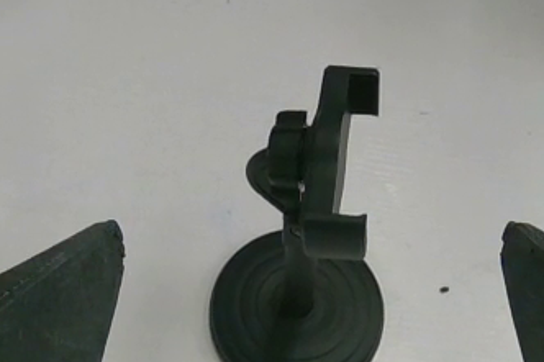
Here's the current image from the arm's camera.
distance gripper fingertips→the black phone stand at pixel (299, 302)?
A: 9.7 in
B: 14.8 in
A
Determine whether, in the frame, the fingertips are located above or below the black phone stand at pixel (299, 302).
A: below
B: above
B
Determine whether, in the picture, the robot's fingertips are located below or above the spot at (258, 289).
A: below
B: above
B
